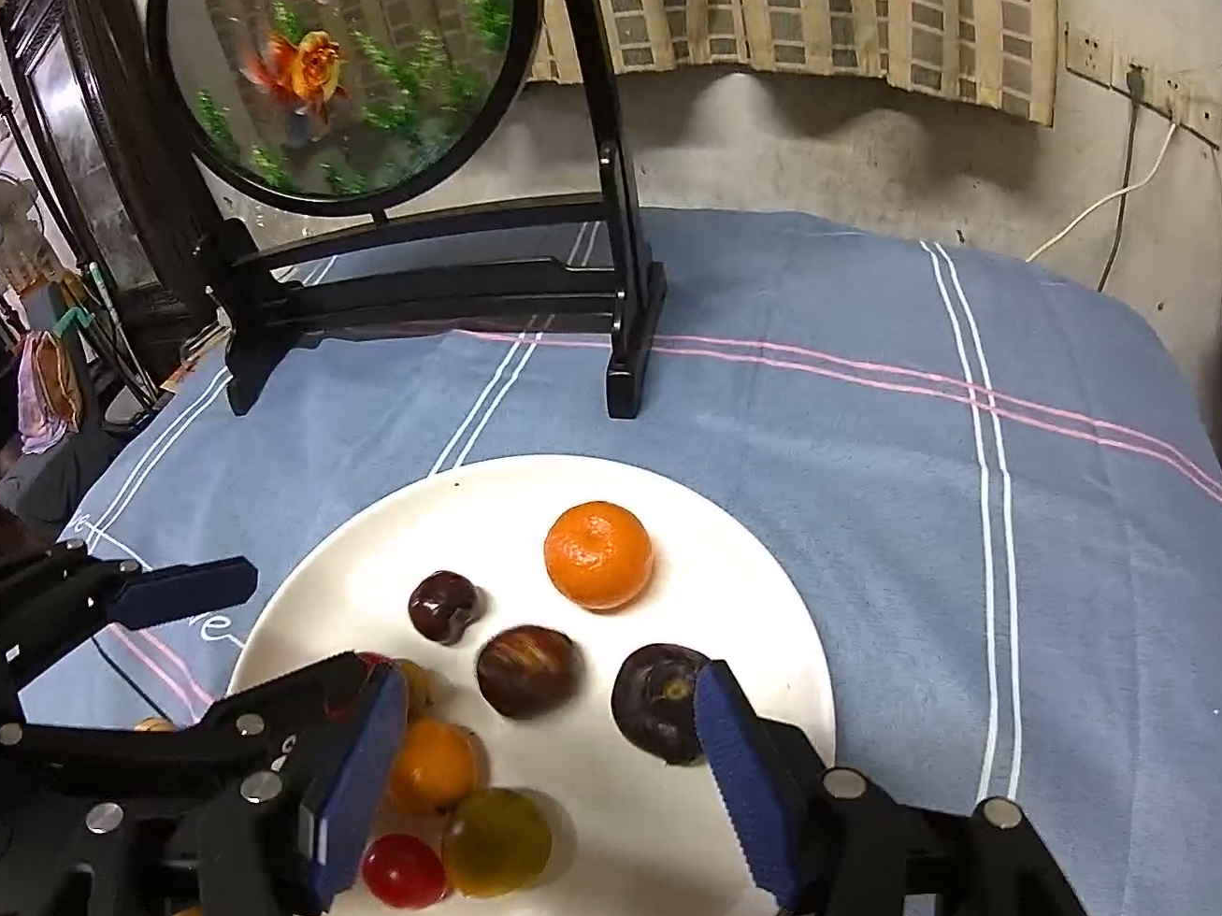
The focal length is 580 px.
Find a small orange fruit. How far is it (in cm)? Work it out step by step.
Position in the image: (600, 559)
Edge pixels: (568, 510), (628, 600)
Span in pixels = sqrt((628 - 568)^2 + (600 - 510)^2) = 108 px
True span ≈ 4.5 cm
Distance from the camera = focal length * true span / span in pixels = 580 * 4.5 / 108 = 24.2 cm
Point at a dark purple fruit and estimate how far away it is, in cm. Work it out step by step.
Position in the image: (445, 601)
Edge pixels: (421, 634), (466, 578)
Span in pixels = sqrt((466 - 421)^2 + (634 - 578)^2) = 72 px
True span ≈ 3.2 cm
Distance from the camera = focal length * true span / span in pixels = 580 * 3.2 / 72 = 25.8 cm
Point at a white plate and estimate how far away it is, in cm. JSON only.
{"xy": [642, 909], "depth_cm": 17.0}
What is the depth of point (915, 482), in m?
0.245
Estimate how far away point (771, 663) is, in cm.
20.6
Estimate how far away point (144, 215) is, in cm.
101.1
